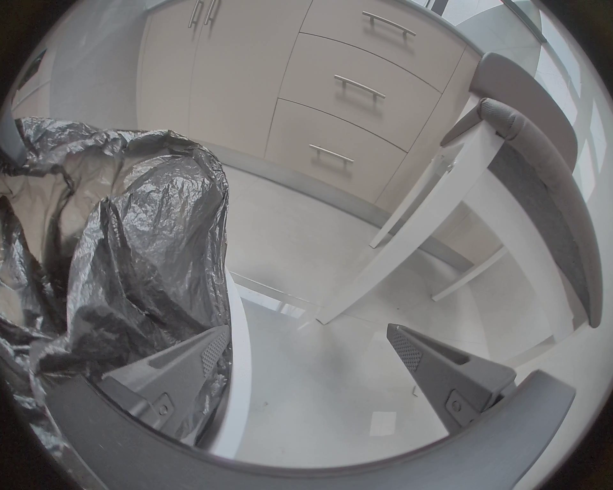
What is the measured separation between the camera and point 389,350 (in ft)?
1.169

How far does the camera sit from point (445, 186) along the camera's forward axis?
0.121m

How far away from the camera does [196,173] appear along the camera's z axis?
0.102 meters

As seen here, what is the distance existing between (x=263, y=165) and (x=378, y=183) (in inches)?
17.93

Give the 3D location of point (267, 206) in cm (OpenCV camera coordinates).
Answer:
(-13.9, -13.5, 56.2)

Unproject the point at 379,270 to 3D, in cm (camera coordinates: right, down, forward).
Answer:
(9.6, 3.2, 20.6)

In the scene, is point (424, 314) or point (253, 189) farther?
point (253, 189)

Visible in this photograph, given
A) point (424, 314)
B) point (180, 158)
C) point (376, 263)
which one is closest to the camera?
point (180, 158)

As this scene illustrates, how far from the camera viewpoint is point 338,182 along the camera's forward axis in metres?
0.574

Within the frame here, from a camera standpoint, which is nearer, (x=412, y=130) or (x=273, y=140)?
(x=412, y=130)

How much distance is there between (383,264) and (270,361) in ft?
0.881

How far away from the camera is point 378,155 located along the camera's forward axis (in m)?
0.473

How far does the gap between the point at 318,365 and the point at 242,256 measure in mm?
307

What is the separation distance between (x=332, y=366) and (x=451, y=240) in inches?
28.53

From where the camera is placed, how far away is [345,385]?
27.7cm

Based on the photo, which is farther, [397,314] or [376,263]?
[397,314]

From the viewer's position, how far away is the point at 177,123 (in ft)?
1.611

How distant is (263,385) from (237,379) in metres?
0.246

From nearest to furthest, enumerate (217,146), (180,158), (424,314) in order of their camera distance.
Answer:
(180,158)
(424,314)
(217,146)

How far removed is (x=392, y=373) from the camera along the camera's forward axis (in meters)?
0.315

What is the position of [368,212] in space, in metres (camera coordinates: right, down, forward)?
(0.262, -0.137, 0.667)

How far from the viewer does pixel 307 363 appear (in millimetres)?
290

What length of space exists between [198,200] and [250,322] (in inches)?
11.36
